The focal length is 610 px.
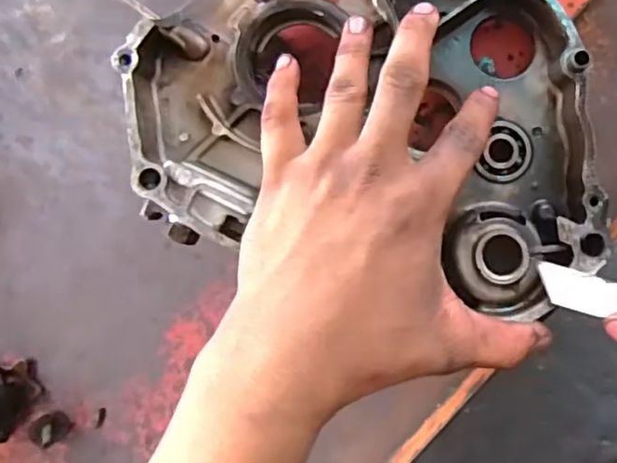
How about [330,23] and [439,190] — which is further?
[330,23]

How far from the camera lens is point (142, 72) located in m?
0.313

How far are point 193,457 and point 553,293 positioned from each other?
161mm

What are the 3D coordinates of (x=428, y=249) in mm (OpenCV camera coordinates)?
(51, 6, 253)

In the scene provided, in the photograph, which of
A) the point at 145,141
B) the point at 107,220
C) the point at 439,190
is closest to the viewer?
the point at 439,190

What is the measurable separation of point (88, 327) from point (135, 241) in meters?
0.059

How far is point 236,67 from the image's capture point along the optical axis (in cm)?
31.6

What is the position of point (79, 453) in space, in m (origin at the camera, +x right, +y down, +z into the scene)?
(-0.132, 0.125, 0.419)

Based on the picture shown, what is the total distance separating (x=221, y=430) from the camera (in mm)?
244

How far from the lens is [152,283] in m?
0.401

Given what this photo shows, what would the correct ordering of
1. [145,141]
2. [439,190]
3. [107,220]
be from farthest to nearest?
[107,220], [145,141], [439,190]

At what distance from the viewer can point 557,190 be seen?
0.300m

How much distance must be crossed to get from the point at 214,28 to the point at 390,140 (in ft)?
0.416

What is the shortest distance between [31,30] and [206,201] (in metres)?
0.201

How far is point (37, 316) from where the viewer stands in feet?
1.378

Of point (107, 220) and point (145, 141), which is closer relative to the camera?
point (145, 141)

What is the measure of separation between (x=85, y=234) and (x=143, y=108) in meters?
0.122

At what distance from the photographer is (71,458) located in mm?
420

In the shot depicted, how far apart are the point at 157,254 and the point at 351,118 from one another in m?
0.176

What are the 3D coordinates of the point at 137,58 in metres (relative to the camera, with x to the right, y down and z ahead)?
(-0.082, -0.087, 0.301)

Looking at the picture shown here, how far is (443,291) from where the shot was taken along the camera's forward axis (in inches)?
10.19

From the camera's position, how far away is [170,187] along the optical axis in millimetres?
302
